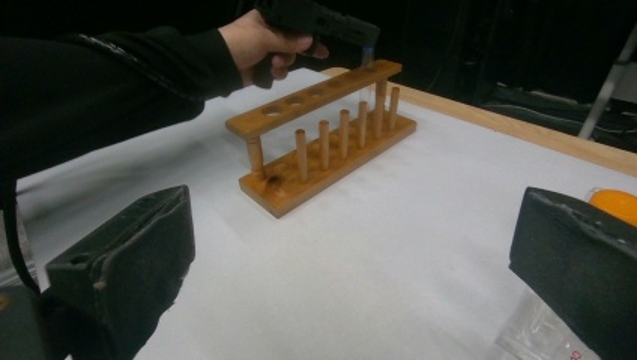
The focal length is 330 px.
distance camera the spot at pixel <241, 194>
The spot at pixel <241, 194> lies at roughly 35 cm from the camera.

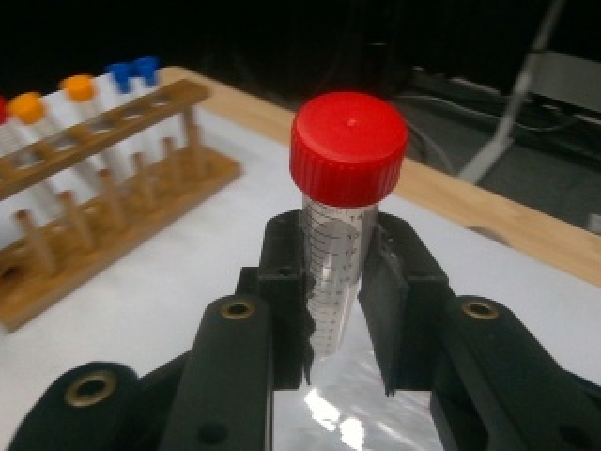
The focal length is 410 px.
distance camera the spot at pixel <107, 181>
The spot at pixel <107, 181> lies at roughly 30 cm from the camera.

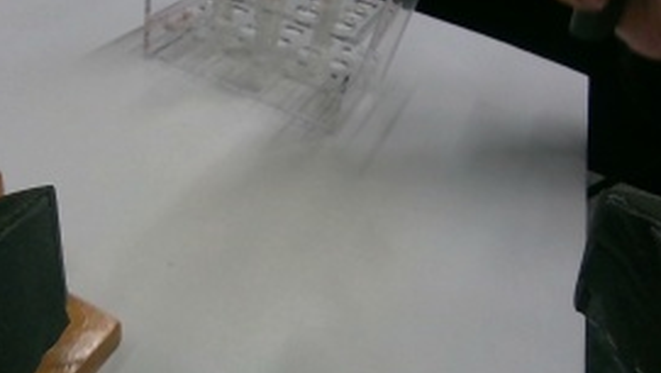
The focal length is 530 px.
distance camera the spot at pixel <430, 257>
The spot at pixel <430, 257> lies at roughly 30 cm from the camera.

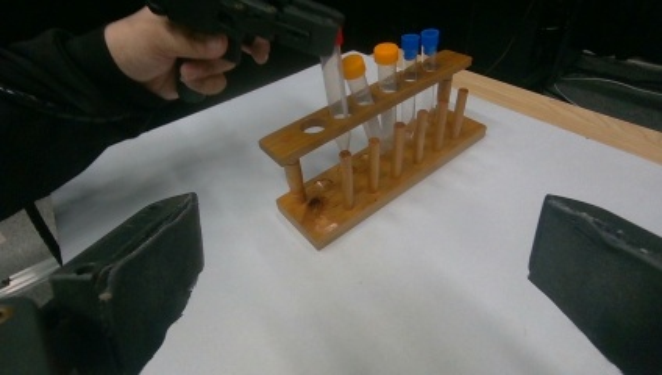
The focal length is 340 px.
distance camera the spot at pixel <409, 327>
The spot at pixel <409, 327> lies at roughly 24 cm from the camera.

